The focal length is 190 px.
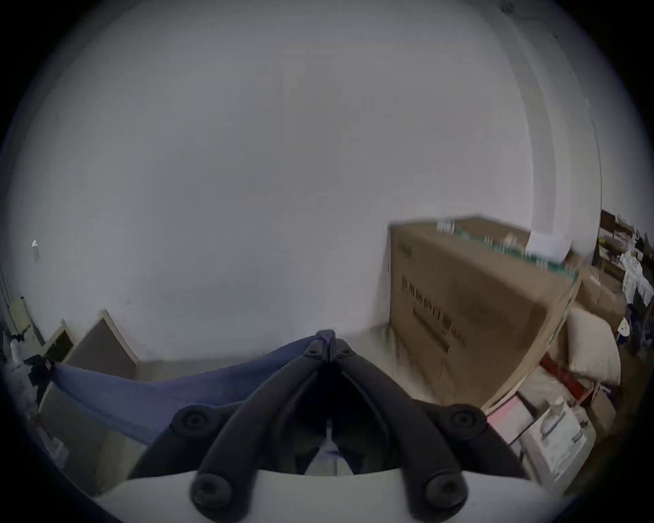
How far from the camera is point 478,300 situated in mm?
333

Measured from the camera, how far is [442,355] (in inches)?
18.66

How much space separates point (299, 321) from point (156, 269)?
64.8 cm

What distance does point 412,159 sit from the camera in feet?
2.058

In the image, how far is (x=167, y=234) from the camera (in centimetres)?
55.3

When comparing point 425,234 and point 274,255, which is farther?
point 274,255

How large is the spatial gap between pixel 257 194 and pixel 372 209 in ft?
1.323

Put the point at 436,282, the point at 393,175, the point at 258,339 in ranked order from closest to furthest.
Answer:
the point at 436,282 < the point at 393,175 < the point at 258,339

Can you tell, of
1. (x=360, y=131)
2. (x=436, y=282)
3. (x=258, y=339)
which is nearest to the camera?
(x=436, y=282)

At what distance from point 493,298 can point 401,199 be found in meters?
0.502

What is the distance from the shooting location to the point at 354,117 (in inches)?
21.20

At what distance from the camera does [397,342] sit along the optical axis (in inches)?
30.23

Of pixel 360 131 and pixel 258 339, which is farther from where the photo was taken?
pixel 258 339

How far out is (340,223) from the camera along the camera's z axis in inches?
26.46

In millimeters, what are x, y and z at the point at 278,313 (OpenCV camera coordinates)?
(-198, 209, 753)

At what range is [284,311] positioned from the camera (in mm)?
755

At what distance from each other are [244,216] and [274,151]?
0.235m

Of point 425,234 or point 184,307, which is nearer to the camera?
point 425,234

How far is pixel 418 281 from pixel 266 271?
52.9cm

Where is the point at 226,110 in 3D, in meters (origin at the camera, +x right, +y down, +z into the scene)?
(-0.331, -0.499, 0.451)

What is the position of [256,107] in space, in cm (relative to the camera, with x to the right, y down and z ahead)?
(-22.8, -50.1, 47.1)

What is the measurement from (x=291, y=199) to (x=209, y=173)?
0.295 meters

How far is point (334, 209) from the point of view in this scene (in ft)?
2.136
